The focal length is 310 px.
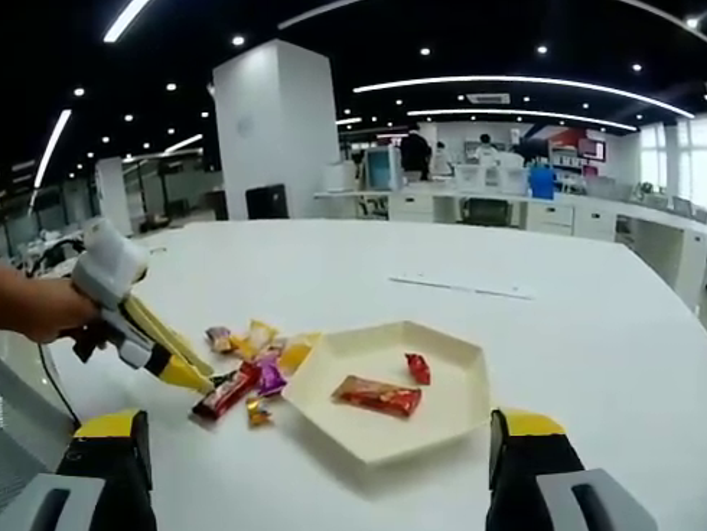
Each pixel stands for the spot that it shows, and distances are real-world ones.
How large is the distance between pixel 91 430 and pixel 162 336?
24.9 cm

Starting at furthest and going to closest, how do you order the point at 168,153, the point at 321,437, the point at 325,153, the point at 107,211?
the point at 168,153 → the point at 107,211 → the point at 325,153 → the point at 321,437

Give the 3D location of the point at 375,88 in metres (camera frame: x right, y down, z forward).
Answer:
(0.477, -3.199, 4.859)

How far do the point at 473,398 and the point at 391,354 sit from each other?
0.127m

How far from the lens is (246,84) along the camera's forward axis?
2767mm

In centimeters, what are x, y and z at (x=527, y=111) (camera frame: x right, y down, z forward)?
(382.9, -332.2, 520.2)

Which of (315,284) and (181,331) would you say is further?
(315,284)

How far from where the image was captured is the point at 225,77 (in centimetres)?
284.7

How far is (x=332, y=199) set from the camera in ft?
11.337

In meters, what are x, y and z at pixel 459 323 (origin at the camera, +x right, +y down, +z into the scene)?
(0.163, 0.087, 0.439)

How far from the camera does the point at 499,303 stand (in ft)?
1.607

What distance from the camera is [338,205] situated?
11.533 ft

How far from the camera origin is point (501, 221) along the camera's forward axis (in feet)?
10.154

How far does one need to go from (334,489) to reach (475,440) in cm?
13.3

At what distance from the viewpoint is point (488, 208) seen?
10.315 ft

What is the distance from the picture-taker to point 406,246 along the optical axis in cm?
87.6

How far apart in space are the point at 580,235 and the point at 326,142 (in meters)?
2.804

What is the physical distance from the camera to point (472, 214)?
10.657ft

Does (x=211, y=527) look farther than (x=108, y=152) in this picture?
No

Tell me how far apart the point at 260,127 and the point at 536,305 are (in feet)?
10.146

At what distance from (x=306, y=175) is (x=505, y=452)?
3262 millimetres

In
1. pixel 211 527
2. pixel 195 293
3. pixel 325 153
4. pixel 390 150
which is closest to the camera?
pixel 211 527

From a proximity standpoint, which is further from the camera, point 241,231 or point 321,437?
point 241,231
